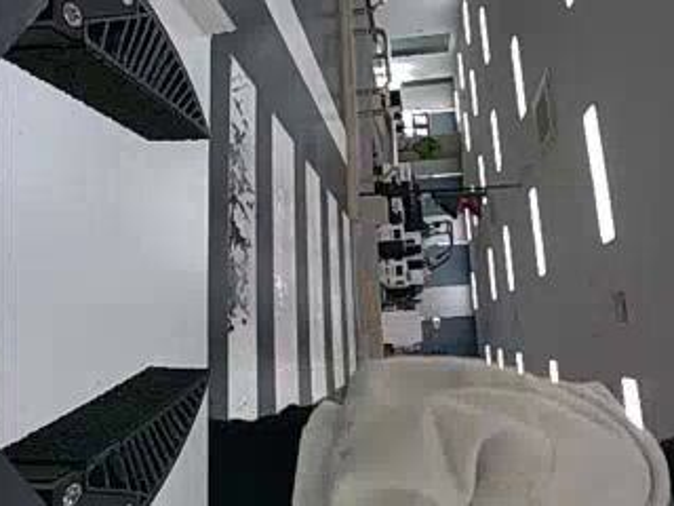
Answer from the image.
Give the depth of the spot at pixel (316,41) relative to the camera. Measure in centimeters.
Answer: 531.0cm
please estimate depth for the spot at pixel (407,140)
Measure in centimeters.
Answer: 1198.8cm
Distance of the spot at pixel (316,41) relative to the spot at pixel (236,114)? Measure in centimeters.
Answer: 300.3cm
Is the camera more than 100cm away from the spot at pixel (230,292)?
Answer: yes
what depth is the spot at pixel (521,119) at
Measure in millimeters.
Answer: 6752mm
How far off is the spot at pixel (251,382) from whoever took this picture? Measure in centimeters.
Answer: 273.2cm
